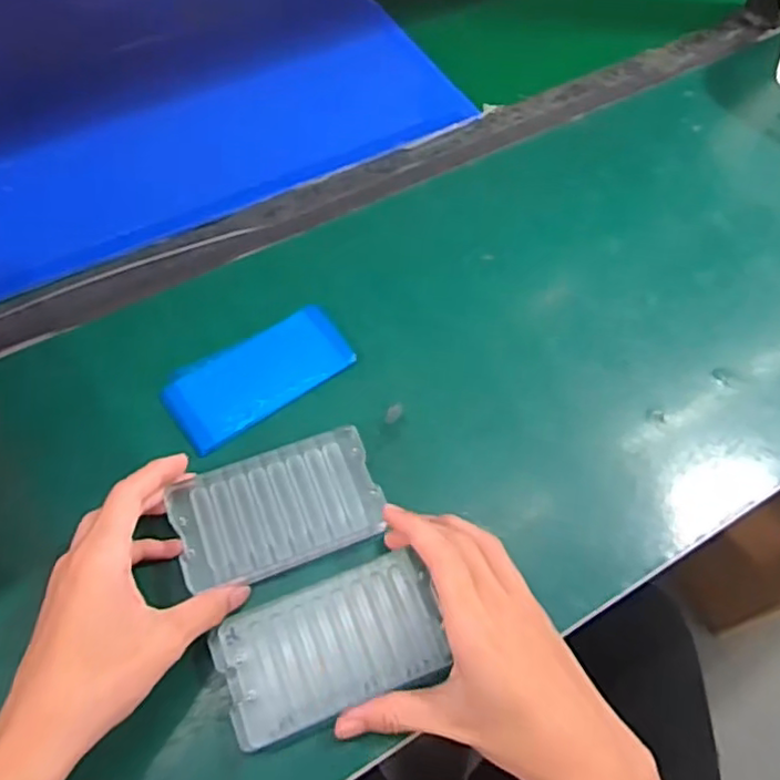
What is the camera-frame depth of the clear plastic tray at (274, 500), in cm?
41.5
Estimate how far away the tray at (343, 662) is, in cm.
38.0
